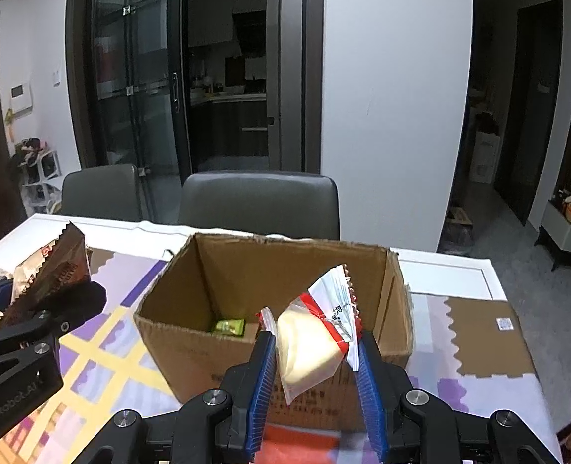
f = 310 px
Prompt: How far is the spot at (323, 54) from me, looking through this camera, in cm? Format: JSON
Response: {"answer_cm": 109.9}

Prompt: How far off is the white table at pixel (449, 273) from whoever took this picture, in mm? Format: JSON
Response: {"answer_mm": 516}

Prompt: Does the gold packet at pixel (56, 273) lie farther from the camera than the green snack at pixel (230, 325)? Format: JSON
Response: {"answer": false}

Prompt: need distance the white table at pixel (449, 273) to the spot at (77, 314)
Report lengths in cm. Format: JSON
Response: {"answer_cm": 57.1}

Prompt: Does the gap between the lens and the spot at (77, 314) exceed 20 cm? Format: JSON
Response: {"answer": false}

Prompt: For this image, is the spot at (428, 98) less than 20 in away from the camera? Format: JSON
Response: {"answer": false}

